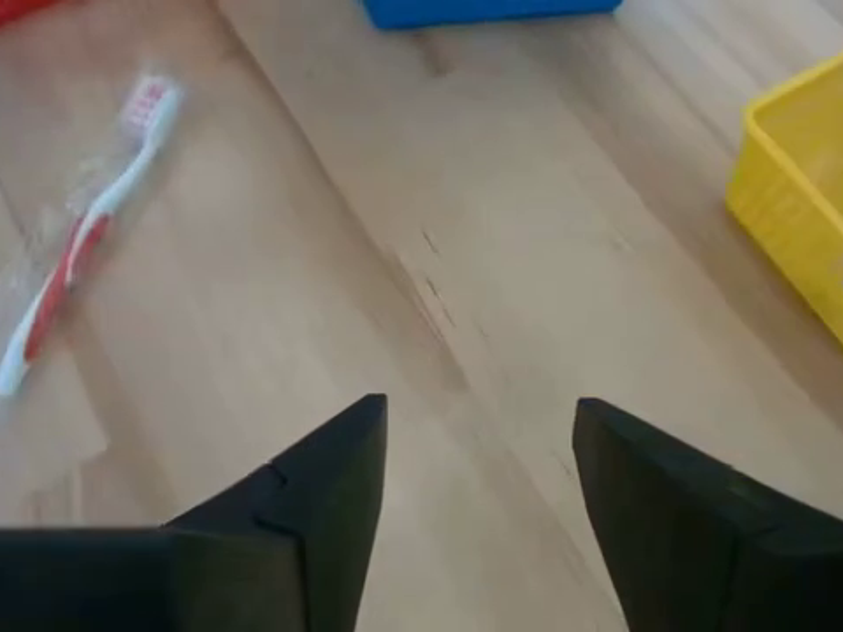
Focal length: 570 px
How far is it from the fingertips to the red-and-white toothbrush @ 78,236?
(A) 47 cm (B) 11 cm (C) 95 cm (D) 23 cm
(D) 23 cm

How far is the yellow tray @ 831,230 beyond where the jaws currently end, along the gripper axis?
(A) 6 cm (B) 9 cm (C) 16 cm (D) 3 cm
(B) 9 cm

Move the end effector until it points at the yellow tray @ 831,230 — how far in each direction, sideways and vertical?
(A) left by 12 cm; up by 2 cm (B) right by 12 cm; up by 2 cm
(B) right by 12 cm; up by 2 cm

